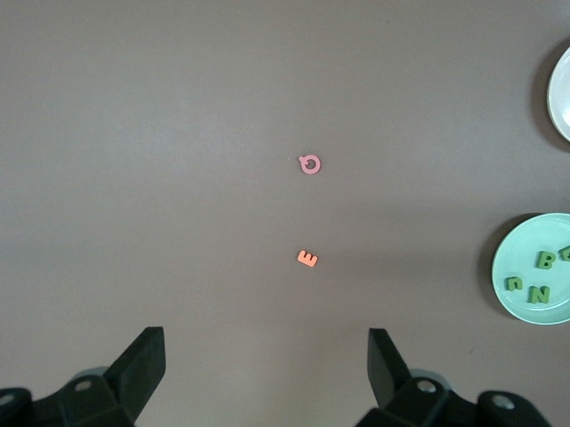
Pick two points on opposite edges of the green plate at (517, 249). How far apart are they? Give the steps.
Physical span: about 18.8 cm
Edge pixels: (530, 218), (530, 323)
Span in the image = 323 - 218 = 105 px
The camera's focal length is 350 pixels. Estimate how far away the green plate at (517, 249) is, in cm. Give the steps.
Depth = focal length * physical span / span in the image = 350 * 18.8 / 105 = 62.7 cm
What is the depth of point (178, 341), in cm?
65.3
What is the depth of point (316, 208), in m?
0.612
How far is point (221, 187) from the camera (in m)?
0.611
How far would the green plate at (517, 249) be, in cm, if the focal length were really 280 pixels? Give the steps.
Depth = focal length * physical span / span in the image = 280 * 18.8 / 105 = 50.1 cm
